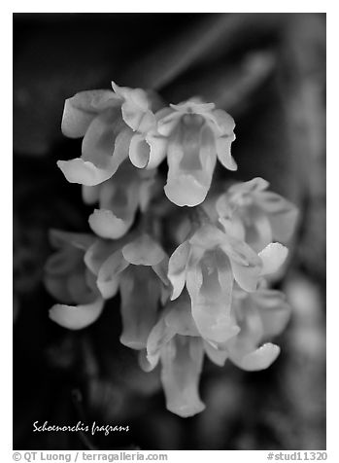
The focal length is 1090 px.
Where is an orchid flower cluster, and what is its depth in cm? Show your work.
Location: (161, 258)
Edges: (115, 86), (202, 409)
Size in pixels = √((202 − 115)² + (409 − 86)²) = 335 px
Physical size ≈ 1.9 cm
Distance from the camera = focal length × physical size / size in pixels = 1090 × 1.9 / 335 = 6.2 cm
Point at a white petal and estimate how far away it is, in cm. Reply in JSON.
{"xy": [178, 268], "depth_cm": 6.0}
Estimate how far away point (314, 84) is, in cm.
7.0
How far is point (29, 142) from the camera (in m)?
0.067
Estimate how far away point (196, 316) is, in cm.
5.9
